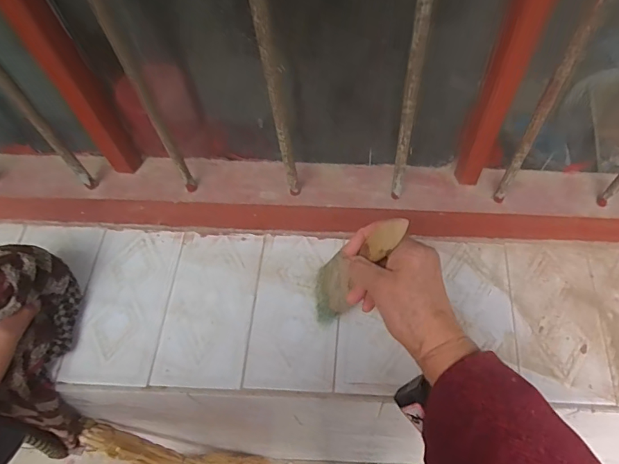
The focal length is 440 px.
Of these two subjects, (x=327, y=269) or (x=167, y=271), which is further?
(x=167, y=271)

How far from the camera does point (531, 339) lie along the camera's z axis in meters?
0.447

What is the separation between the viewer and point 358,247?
0.383 m

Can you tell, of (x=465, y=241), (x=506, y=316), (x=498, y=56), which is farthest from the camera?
(x=465, y=241)

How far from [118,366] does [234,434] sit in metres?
0.565

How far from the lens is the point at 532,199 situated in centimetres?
47.6

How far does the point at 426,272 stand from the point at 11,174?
50.6 centimetres

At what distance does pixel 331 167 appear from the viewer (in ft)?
1.732

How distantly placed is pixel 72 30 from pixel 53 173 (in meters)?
0.192

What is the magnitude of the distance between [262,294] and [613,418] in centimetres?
121.6

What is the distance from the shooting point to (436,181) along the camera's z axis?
0.505 meters

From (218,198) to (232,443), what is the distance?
723mm

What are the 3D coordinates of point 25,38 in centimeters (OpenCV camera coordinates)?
(-23.6, -16.1, 41.1)

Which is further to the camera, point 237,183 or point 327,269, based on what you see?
point 237,183

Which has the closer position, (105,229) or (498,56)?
(498,56)

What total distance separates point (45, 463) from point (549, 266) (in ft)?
5.001

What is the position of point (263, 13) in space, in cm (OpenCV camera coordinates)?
(-3.1, -15.3, 32.7)

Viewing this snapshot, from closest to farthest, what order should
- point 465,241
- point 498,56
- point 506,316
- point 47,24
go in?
point 498,56, point 47,24, point 506,316, point 465,241

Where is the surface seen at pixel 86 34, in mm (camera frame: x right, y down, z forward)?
(-206, -184, 451)

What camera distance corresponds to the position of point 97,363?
18.91 inches

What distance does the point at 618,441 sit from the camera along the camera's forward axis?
1.126 m

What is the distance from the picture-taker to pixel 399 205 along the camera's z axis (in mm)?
493

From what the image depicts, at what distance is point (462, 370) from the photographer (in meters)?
0.300
